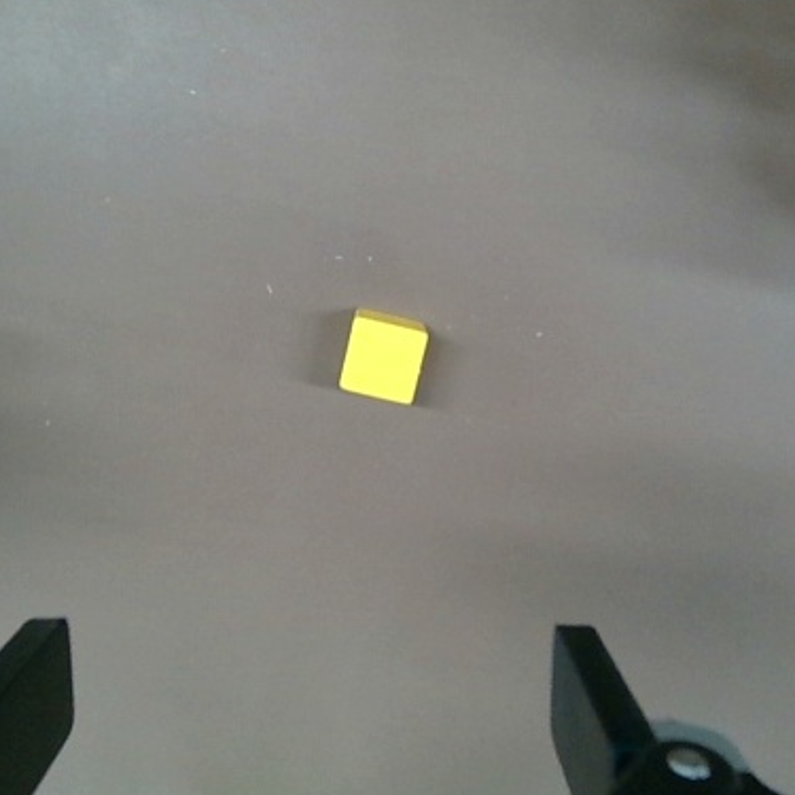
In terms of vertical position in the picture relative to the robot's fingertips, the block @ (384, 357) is further up.
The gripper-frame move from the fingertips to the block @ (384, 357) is 2.2 centimeters right, 0.8 centimeters up and 39.1 centimeters forward.
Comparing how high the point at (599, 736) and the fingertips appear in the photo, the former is lower.
